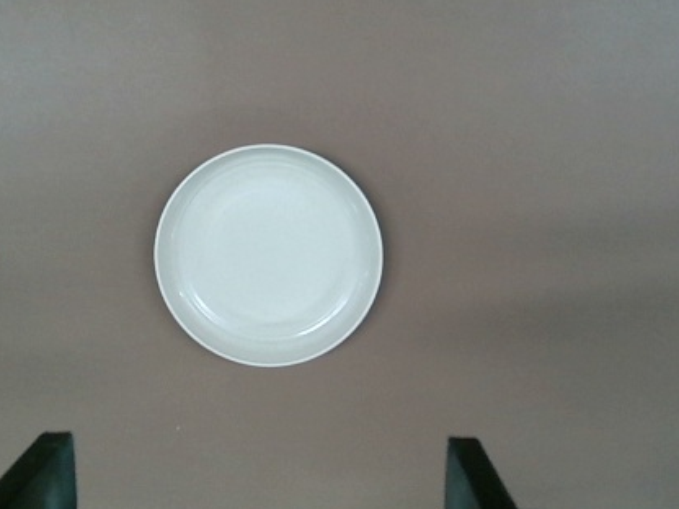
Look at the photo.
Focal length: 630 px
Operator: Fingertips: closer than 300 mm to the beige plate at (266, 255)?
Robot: No.
